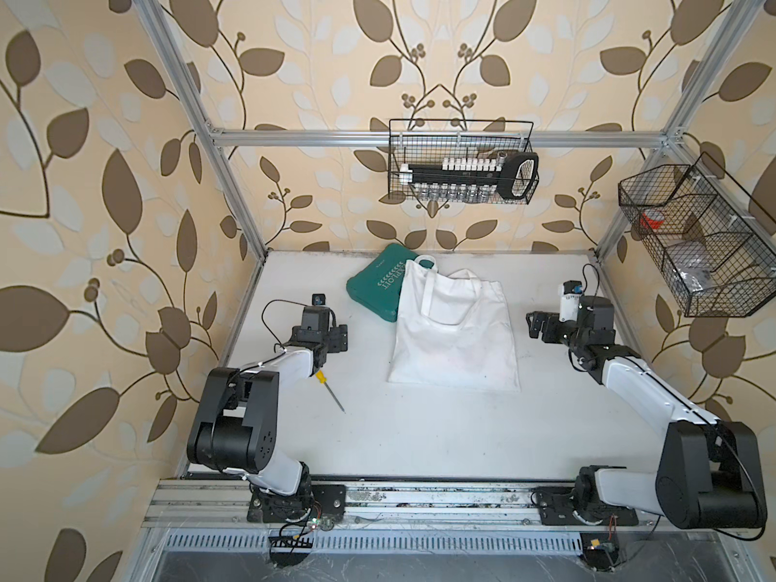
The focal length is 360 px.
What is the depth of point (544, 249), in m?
1.250
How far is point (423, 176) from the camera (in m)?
0.864
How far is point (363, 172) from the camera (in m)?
1.020
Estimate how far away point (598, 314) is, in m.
0.671
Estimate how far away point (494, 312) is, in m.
1.057
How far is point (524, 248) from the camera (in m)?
1.251
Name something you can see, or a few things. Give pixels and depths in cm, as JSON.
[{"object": "white printed tote bag", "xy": [455, 329], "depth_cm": 99.3}, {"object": "red small item in basket", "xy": [654, 218], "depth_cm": 88.8}, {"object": "green plastic tool case", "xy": [376, 287], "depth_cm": 107.0}, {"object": "black socket bit set", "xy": [514, 175], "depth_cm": 85.1}]
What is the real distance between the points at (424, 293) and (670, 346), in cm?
67.3
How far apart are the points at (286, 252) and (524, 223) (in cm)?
81.0
